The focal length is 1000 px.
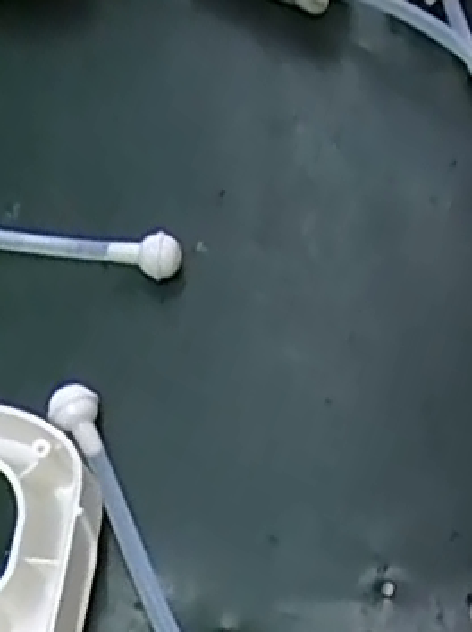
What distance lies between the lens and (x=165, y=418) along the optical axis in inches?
11.78

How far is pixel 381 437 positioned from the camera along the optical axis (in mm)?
289

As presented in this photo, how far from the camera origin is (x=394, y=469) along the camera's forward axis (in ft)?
0.933

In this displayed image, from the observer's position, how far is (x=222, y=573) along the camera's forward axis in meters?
0.276

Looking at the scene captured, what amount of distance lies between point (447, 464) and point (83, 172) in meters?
0.157

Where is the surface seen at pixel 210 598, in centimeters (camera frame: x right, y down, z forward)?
(-0.7, 7.7, 27.2)

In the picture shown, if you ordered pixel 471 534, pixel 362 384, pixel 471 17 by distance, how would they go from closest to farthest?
pixel 471 534 < pixel 362 384 < pixel 471 17

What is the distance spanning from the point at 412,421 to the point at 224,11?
6.67 inches

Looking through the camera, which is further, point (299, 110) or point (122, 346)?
point (299, 110)

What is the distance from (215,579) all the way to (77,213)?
0.430 ft

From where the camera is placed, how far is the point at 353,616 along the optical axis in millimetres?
265

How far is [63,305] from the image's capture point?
312 mm

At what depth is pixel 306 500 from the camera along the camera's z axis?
285 mm

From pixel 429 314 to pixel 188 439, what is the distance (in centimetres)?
8.3

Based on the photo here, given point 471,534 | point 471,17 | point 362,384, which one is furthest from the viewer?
point 471,17

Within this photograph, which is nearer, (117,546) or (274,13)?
(117,546)

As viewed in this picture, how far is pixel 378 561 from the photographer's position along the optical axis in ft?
0.894

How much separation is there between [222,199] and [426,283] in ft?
0.244

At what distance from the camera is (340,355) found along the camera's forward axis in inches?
11.95

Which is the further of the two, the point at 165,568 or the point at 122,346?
the point at 122,346

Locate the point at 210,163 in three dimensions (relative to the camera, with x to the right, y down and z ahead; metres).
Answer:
(-0.009, -0.052, 0.344)

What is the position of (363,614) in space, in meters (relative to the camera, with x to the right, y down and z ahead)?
(0.034, 0.080, 0.265)

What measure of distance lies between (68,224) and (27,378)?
55mm
